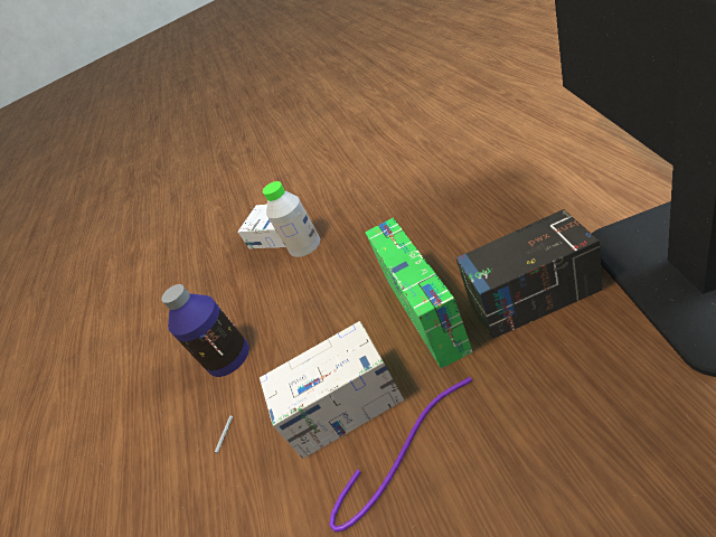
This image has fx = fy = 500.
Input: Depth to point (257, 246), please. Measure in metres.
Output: Depth: 0.843 metres.
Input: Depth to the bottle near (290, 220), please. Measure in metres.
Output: 0.742 metres or so.
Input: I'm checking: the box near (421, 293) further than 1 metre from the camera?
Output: no
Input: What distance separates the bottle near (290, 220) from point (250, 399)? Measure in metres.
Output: It comes to 0.267 metres.
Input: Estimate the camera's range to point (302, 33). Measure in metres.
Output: Around 1.717 metres.
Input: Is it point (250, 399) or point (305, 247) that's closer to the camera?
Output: Pretty sure it's point (250, 399).
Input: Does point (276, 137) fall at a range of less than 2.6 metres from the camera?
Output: yes
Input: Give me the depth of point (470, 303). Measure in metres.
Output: It's about 0.596 metres away.
